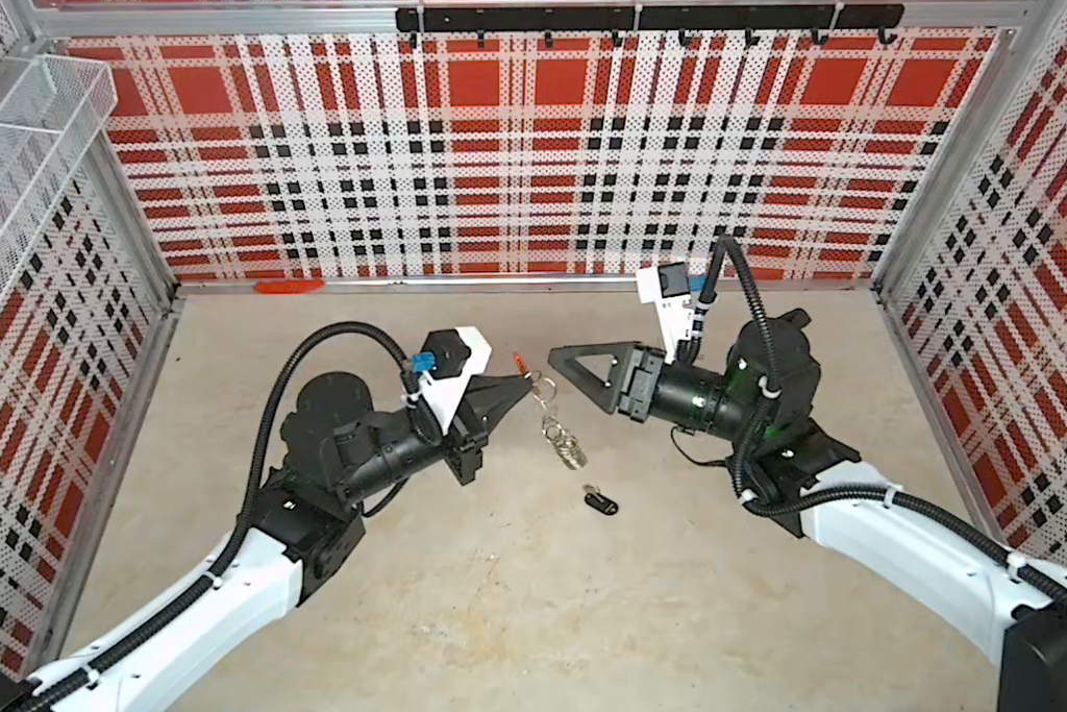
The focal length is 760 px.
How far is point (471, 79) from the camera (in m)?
1.018
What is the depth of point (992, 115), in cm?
100.0
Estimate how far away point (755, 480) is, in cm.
63.1
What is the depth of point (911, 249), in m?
1.191
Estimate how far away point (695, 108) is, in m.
1.062
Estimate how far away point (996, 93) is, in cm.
97.9
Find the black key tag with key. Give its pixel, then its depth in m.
(595, 497), 0.989 m
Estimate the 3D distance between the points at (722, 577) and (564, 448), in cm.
32.9
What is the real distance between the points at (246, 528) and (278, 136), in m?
0.686
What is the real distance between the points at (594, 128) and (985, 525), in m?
0.754
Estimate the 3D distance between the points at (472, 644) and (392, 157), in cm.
68.2
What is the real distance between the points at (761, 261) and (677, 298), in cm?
64.3
